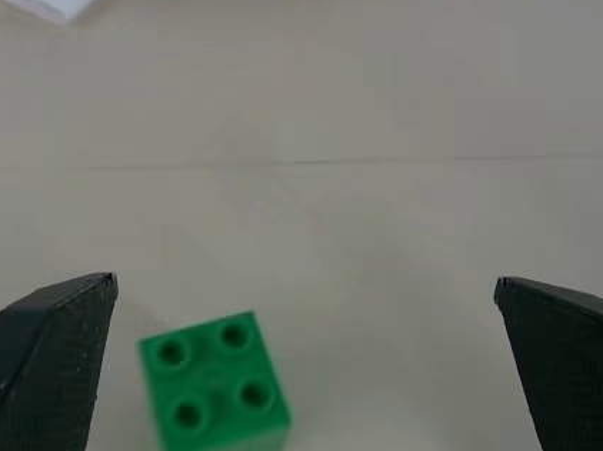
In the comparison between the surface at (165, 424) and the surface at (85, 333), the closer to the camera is the surface at (85, 333).
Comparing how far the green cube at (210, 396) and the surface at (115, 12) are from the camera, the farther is the surface at (115, 12).
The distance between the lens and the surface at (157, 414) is 5.3 inches.
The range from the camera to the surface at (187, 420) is 5.4 inches.
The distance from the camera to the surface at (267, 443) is 5.8 inches.
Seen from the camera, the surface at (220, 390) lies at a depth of 5.5 inches.
